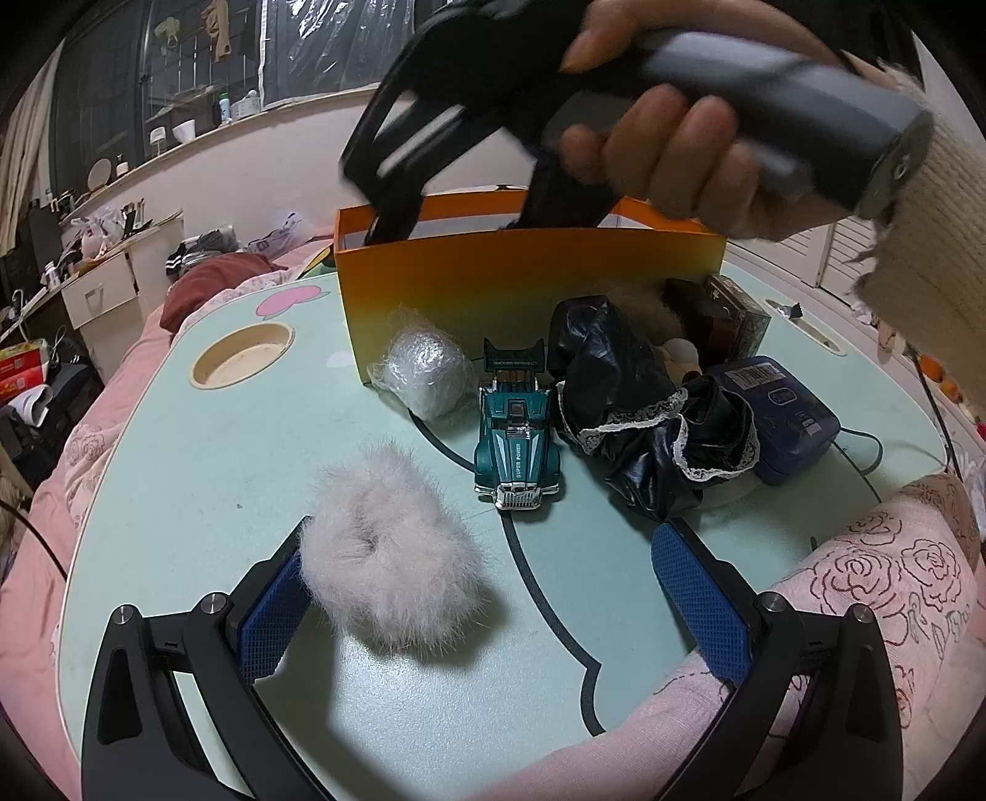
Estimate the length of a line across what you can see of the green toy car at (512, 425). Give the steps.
Real size ≈ 2.4 cm
Edge pixels: (480, 425), (550, 425)
Apparent size = 550 - 480 = 70 px
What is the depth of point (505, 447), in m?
0.120
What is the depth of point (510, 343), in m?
0.194
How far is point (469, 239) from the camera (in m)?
0.153
